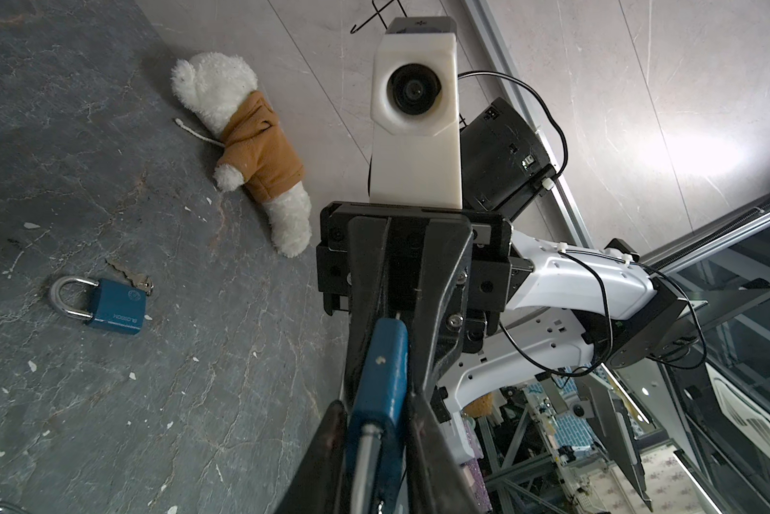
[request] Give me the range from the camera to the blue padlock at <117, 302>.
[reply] 263 millimetres.
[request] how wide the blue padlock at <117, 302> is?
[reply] 35 millimetres.
